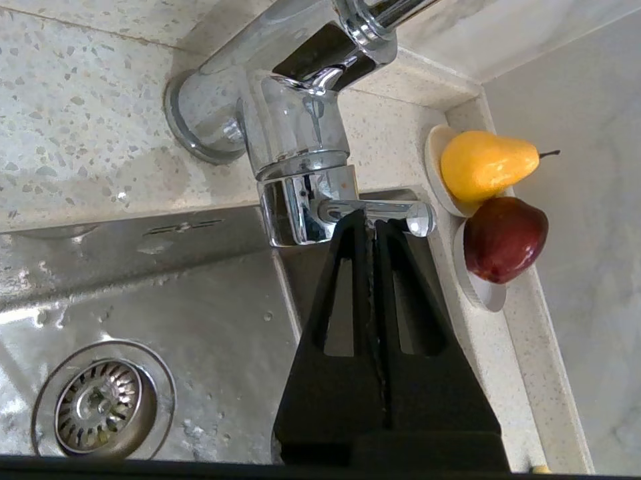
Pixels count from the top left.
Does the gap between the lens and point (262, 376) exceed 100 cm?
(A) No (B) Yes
(A)
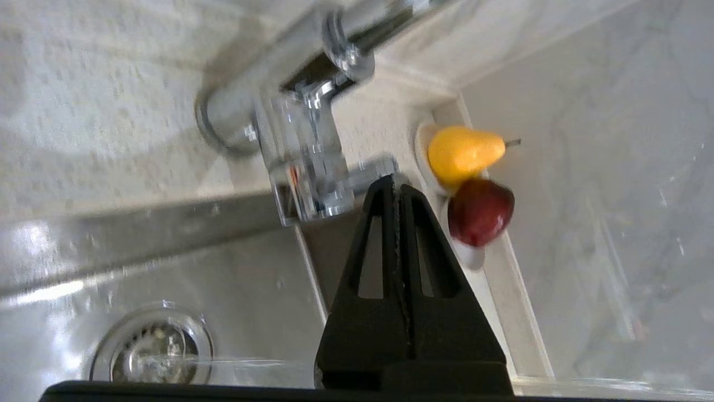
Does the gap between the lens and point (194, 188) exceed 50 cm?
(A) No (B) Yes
(A)
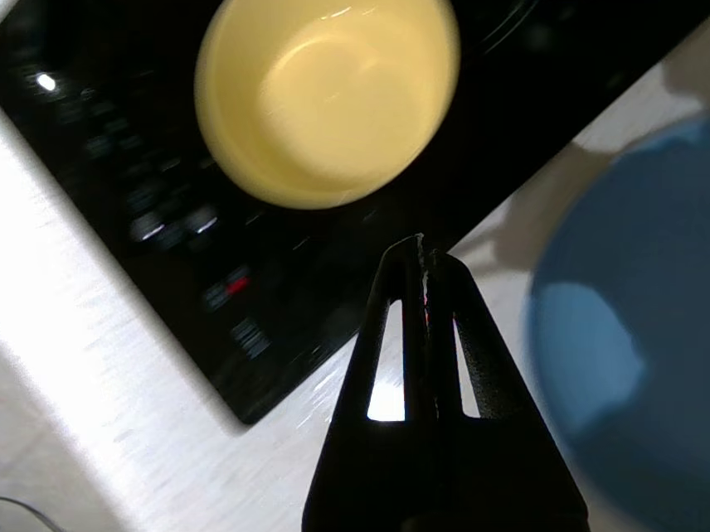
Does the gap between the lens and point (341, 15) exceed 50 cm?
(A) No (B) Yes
(A)
